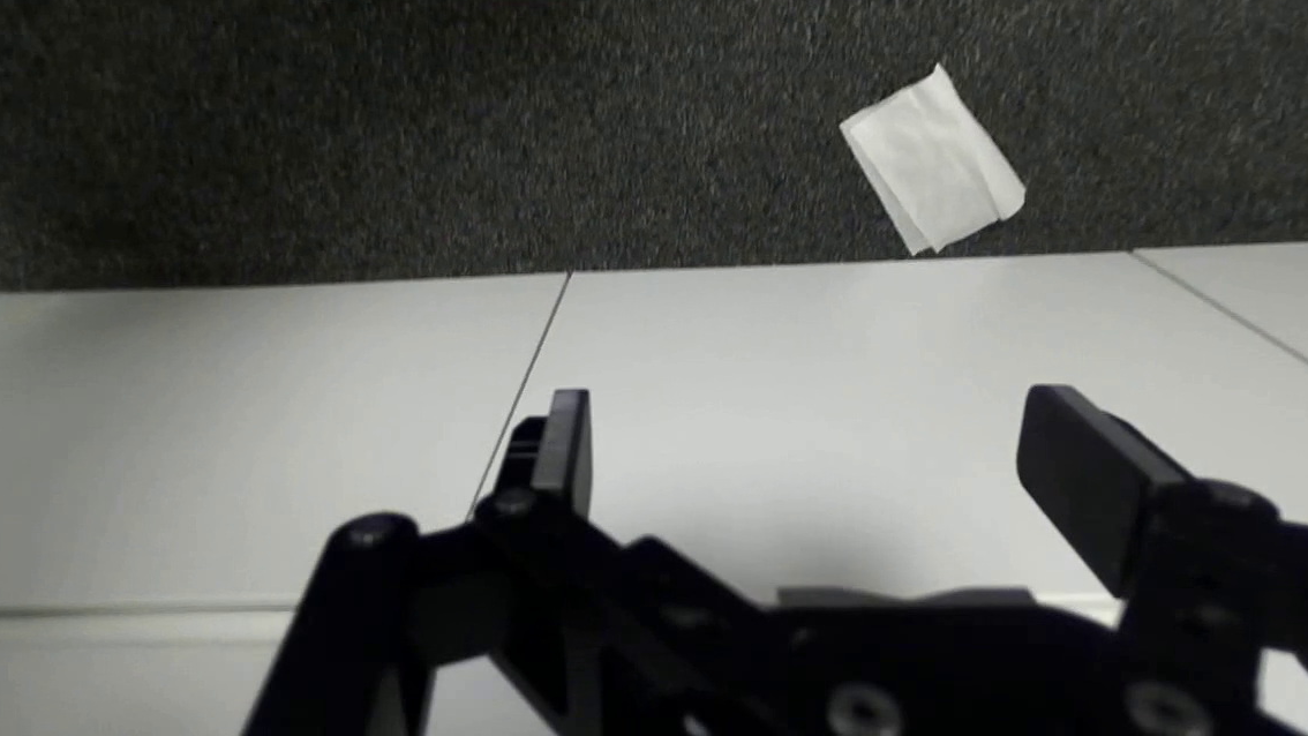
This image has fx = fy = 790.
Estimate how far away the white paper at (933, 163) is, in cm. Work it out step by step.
True size ≈ 19.5 cm
Opposite edges: (893, 95), (974, 232)
Apparent size = √((974 − 893)² + (232 − 95)²) = 159 px
Distance from the camera = focal length × true size ÷ apparent size = 790 × 19.5 ÷ 159 = 96.9 cm
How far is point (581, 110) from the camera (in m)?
0.959
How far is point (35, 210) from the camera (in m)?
1.053
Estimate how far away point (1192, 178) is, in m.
0.951
